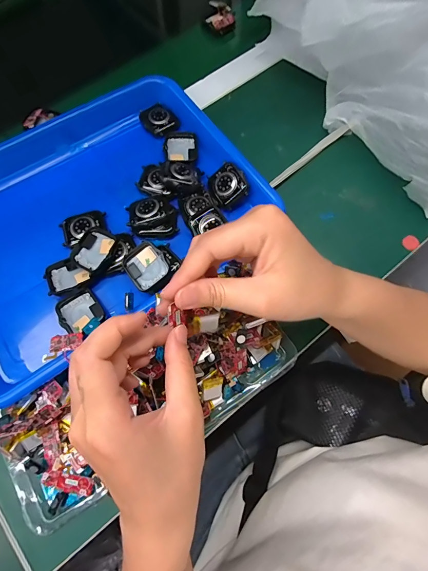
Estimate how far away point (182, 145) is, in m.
0.368
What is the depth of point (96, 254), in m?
0.314
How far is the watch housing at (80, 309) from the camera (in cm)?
30.5
